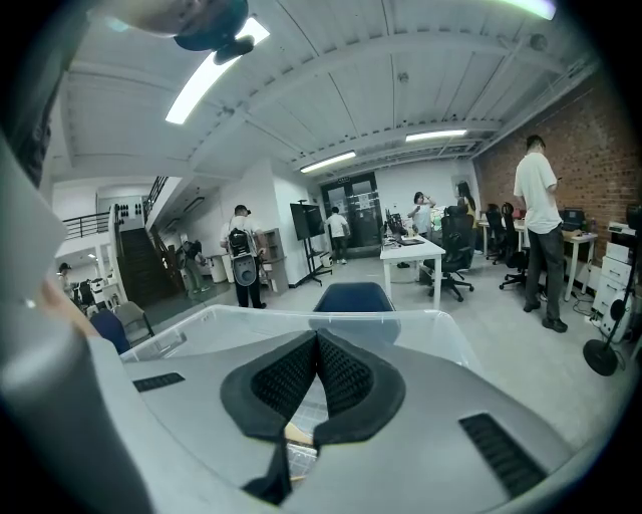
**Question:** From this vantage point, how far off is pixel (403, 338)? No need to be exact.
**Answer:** The camera is 23cm from pixel (403, 338).

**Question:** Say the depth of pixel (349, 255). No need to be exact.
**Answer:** About 473cm from the camera.

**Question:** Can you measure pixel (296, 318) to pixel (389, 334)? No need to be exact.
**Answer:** roughly 19cm

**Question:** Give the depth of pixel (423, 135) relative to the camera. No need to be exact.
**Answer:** 190cm from the camera.

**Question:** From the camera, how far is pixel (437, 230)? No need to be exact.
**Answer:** 244cm or so.

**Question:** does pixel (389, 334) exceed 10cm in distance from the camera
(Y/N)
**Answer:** Y

